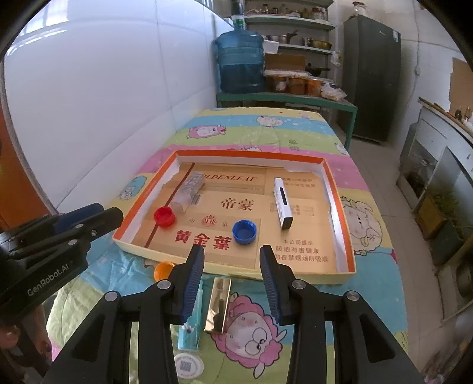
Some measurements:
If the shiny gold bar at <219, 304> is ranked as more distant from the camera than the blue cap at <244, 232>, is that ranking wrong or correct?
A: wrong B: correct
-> A
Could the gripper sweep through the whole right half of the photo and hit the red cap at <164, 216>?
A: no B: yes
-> A
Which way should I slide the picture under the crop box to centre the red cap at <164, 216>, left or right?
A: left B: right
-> B
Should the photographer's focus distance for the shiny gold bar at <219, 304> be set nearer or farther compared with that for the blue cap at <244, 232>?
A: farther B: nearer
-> B
